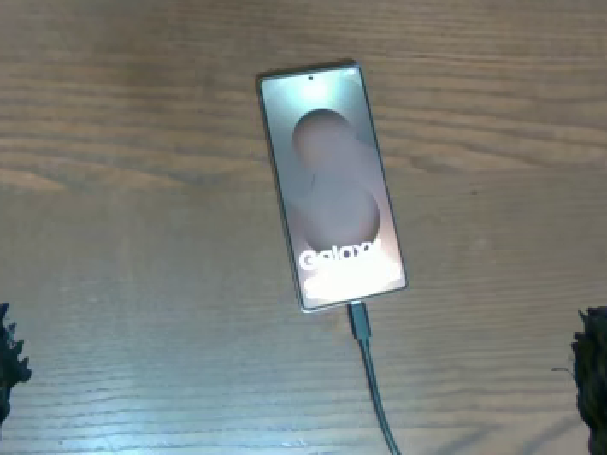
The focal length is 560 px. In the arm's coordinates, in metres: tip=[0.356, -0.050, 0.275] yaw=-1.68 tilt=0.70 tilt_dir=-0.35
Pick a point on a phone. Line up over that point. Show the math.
Phone: at (317, 113)
Going straight down, the gripper lands at: (193, 289)
Gap right in the image ≈ 0.079 m
Gap up in the image ≈ 0.120 m
Image right, in the arm's axes = (cos(yaw), sin(yaw)) = (cos(-1.68), sin(-1.68)) = (-0.109, -0.994)
Image up, in the arm's axes = (-sin(yaw), cos(yaw)) = (0.994, -0.109)
Move = gap right × image right + gap up × image up = 0.079 × (-0.109, -0.994) + 0.120 × (0.994, -0.109) = (0.111, -0.092) m
New position = tip + move = (0.356, -0.050) + (0.111, -0.092) = (0.467, -0.142) m
Distance to move = √(0.111² + (-0.092)²) = 0.144 m
Lined up to begin with (within 0.02 m)? 0.144 ≥ 0.02, so no
